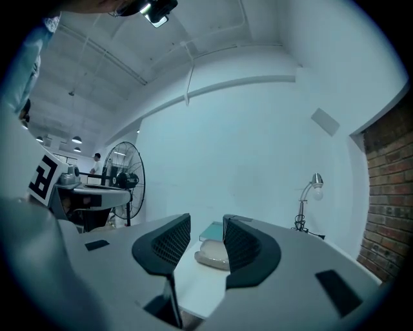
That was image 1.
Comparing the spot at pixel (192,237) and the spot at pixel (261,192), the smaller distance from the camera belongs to the spot at pixel (261,192).
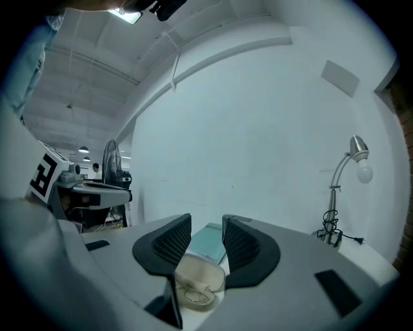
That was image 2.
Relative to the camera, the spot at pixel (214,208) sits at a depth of 52.7 centimeters.
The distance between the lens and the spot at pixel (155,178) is 85.1 centimeters.
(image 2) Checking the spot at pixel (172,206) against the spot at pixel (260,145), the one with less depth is the spot at pixel (260,145).
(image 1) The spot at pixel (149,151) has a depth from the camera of 115.5 centimeters.
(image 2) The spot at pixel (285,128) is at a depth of 38.0 centimeters.
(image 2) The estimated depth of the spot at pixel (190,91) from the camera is 74.4 centimeters.
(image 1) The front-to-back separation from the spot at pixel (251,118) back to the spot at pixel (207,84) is 19.2 centimeters.
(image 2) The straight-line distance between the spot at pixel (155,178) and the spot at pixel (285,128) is 102.7 centimeters.
